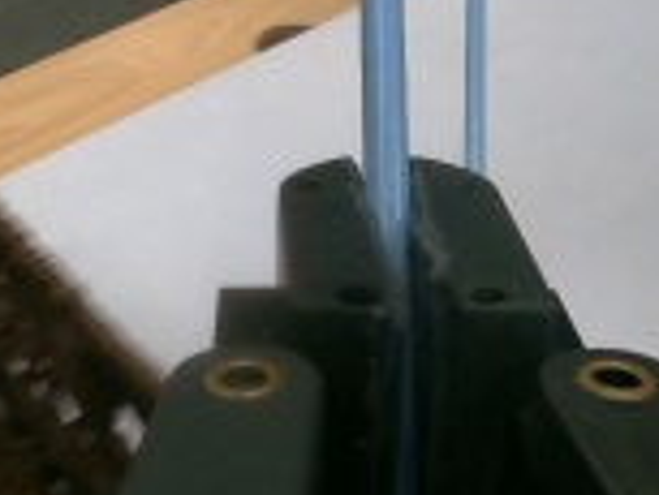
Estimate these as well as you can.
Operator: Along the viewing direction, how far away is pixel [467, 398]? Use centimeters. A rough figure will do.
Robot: 9
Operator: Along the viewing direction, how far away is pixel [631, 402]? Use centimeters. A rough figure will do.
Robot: 8
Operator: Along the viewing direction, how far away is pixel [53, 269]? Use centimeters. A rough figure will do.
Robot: 26
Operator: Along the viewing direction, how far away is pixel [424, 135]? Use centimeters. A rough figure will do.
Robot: 50
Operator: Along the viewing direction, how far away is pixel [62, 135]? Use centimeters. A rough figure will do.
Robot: 51
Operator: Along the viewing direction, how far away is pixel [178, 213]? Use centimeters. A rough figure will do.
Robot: 45
